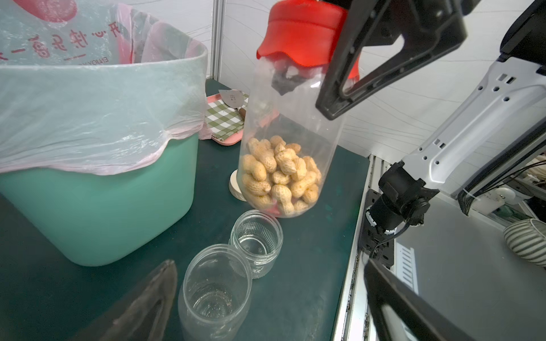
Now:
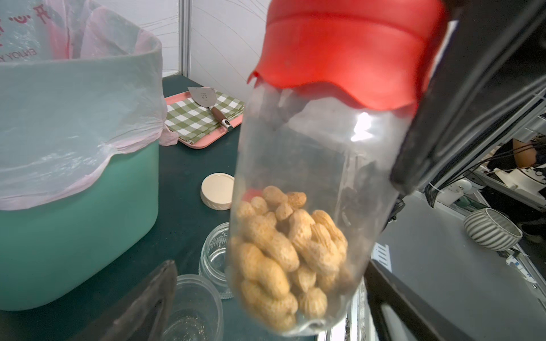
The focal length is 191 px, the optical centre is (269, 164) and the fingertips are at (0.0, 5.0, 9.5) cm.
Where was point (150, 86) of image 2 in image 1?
[198, 84]
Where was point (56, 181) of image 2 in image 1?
[131, 156]
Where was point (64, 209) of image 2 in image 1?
[130, 182]
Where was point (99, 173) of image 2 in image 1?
[160, 152]
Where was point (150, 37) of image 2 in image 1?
[198, 44]
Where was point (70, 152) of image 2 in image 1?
[141, 135]
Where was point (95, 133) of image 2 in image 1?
[158, 121]
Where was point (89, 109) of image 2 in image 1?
[156, 101]
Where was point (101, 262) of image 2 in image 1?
[148, 235]
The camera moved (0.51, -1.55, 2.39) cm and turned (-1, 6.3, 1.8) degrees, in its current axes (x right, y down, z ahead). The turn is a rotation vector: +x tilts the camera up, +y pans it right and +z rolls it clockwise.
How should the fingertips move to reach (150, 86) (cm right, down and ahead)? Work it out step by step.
Match in image 1: (198, 84)
Lens distortion: small
Corrected for the turn = (198, 84) rotated by (1, -6.3, -1.8) degrees = (170, 79)
Shift in x = 170 - 150 = 20 px
Pixels from centre = 170 - 269 = -99 px
Depth = (focal length * move right - pixels from centre * move ahead) / shift = (191 * 0.51 - (-99) * 2.39) / 20 = (97.41 - (-236.61)) / 20 = 334.02 / 20 = 16.7 cm
Right of the camera ≈ -10.4 cm
Down from the camera ≈ -6.4 cm
Offset = (right, down, depth) - fingertips = (-10.4, -6.4, 16.7) - (0.0, 5.0, 9.5) = (-10.4, -11.4, 7.2) cm
Between the fingers? no
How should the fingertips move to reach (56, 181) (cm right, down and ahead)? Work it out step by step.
Match in image 1: (131, 156)
Lens distortion: small
Corrected for the turn = (131, 156) rotated by (1, -6.3, -1.8) degrees = (96, 157)
Shift in x = 96 - 56 = 40 px
Pixels from centre = 96 - 269 = -173 px
Depth = (focal length * move right - pixels from centre * move ahead) / shift = (191 * 0.51 - (-173) * 2.39) / 40 = (97.41 - (-413.47)) / 40 = 510.88 / 40 = 12.8 cm
Right of the camera = (x - centre x) * depth / focal length = (56 - 269) * 12.8 / 191 = -14.3 cm
Down from the camera = (y - centre y) * depth / focal length = (181 - 164) * 12.8 / 191 = 1.1 cm
Offset = (right, down, depth) - fingertips = (-14.3, 1.1, 12.8) - (0.0, 5.0, 9.5) = (-14.3, -3.9, 3.3) cm
Between the fingers? no
